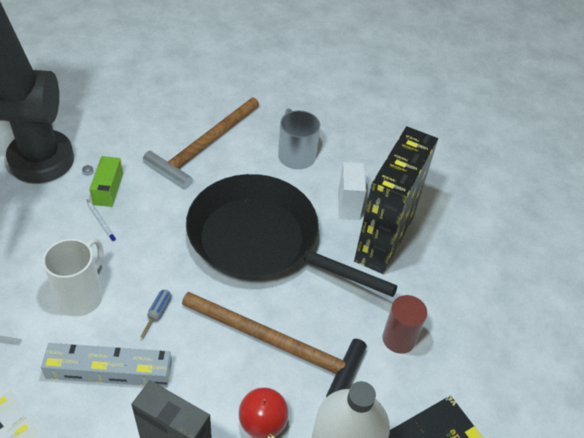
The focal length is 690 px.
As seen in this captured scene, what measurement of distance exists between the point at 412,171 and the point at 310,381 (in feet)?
1.230

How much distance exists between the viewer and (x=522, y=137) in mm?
1507

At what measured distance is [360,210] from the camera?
4.266ft

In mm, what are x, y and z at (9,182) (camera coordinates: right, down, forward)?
(-544, -71, 1325)

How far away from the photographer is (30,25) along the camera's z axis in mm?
1646

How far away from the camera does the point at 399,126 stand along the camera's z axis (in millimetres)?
1503

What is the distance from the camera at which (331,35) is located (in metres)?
1.703

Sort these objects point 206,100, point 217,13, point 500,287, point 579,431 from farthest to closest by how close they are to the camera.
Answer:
1. point 217,13
2. point 206,100
3. point 500,287
4. point 579,431

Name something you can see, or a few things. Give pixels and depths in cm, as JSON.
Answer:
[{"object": "screwdriver", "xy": [158, 307], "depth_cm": 114.3}, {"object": "box", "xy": [351, 190], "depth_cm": 125.9}, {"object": "mug", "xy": [298, 147], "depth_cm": 135.0}]

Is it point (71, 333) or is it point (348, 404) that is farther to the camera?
point (71, 333)

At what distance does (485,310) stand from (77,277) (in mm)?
691

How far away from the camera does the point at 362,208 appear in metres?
1.343

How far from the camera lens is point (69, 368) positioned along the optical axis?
3.425 ft

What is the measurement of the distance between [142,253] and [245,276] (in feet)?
0.669

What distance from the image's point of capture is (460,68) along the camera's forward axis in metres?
1.650

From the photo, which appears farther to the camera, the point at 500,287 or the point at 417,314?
the point at 500,287

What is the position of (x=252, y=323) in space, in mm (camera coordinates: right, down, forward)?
(-64, 171, 1131)

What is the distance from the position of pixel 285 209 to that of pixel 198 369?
0.368m
